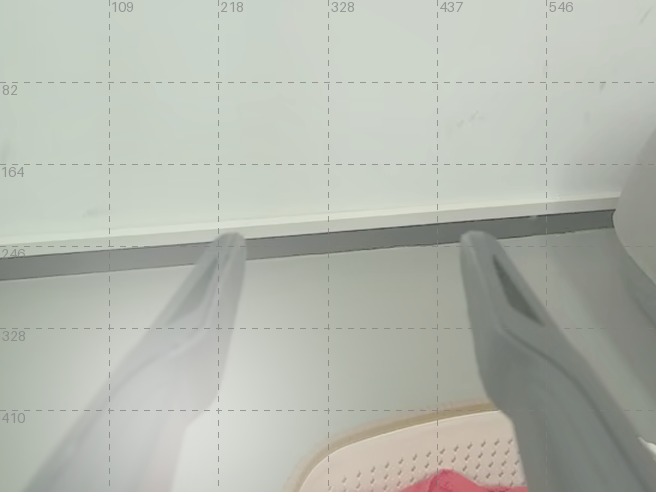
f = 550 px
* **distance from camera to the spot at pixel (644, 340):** 26.9 in
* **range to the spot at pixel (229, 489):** 21.3 in
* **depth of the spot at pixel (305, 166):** 27.8 in
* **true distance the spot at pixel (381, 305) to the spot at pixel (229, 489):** 11.9 in
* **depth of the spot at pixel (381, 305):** 28.7 in
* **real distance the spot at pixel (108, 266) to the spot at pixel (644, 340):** 28.3 in
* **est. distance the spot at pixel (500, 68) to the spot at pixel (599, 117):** 7.0 in
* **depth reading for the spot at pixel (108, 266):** 29.4 in
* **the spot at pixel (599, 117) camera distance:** 28.5 in
